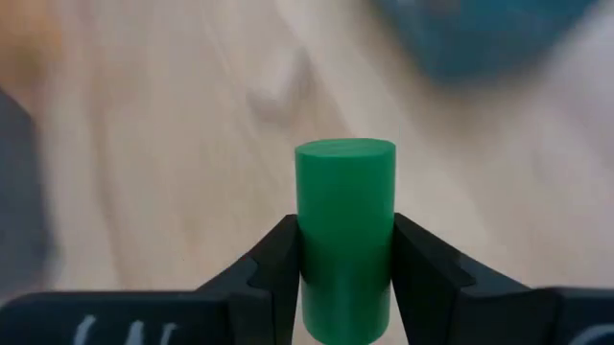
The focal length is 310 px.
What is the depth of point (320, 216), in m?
0.085
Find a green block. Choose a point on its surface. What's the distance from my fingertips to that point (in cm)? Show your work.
Where the fingertips would meet: pixel (337, 226), depth ≈ 10.9 cm
Green block: pixel (343, 166), depth ≈ 8.0 cm
Forward = object depth - fingertip depth = 8.0 - 10.9 = -2.9 cm
Right of the fingertips ≈ -0.1 cm
Down from the fingertips ≈ -2.0 cm
Straight-line distance = √(forward² + right² + down²) = √((-2.9)² + (-0.1)² + (-2.0)²) = 3.5 cm
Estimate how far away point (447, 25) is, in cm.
27.2
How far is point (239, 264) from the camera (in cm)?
6.9
